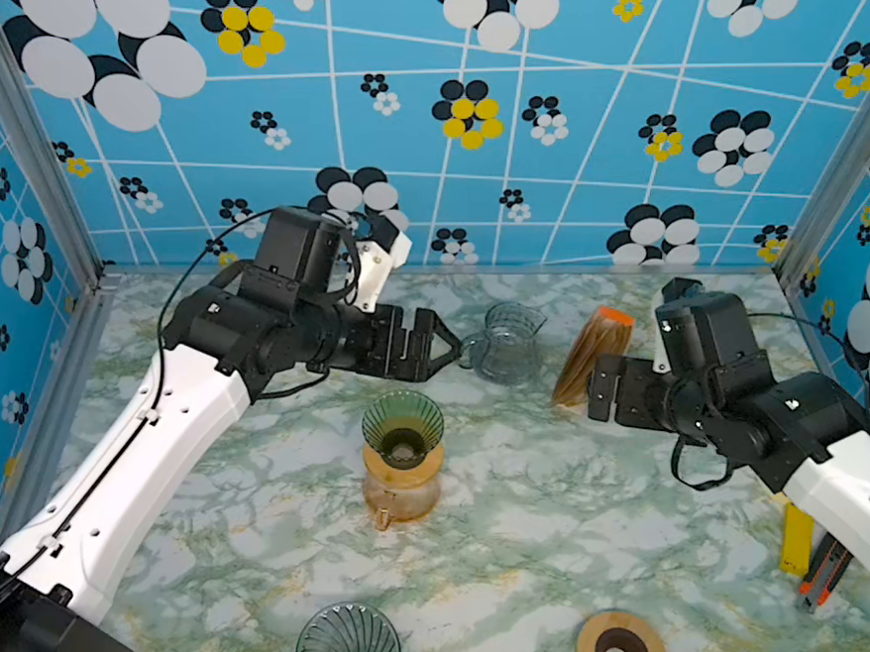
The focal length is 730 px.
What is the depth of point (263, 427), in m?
1.039
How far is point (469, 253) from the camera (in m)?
1.256
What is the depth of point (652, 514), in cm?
95.4
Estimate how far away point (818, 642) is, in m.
0.848
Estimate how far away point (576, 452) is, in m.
1.012
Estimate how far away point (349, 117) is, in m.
1.061
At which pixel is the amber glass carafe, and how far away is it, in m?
(391, 492), 0.887 m
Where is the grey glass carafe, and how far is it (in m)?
(507, 351), 1.033 m
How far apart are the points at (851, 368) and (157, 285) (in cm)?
110.0
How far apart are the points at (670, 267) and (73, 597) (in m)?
1.109
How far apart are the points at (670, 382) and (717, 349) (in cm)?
10.0
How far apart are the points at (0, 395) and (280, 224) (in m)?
0.684
